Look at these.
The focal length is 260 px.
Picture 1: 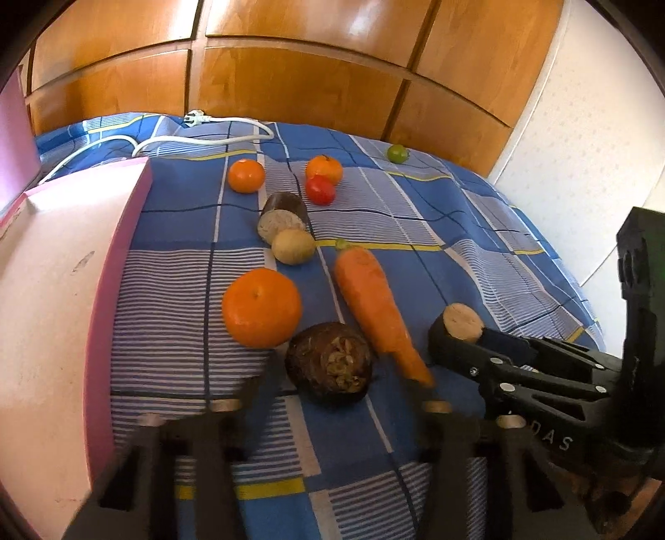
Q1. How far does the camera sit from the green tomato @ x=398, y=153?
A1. 35 centimeters

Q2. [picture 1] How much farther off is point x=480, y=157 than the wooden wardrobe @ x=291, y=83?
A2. 21 centimeters

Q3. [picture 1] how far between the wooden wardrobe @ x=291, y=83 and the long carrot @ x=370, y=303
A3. 42 centimeters

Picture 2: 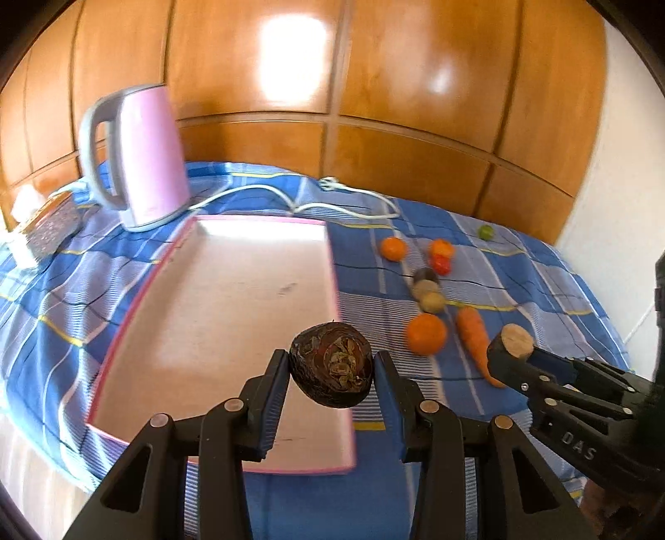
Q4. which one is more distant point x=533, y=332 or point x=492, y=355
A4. point x=533, y=332

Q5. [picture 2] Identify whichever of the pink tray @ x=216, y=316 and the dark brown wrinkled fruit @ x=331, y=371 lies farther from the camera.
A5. the pink tray

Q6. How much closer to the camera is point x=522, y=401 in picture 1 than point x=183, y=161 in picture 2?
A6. 28 centimeters

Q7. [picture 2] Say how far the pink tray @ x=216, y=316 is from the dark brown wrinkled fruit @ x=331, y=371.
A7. 17 centimeters

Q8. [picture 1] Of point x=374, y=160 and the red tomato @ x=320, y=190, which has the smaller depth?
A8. the red tomato @ x=320, y=190

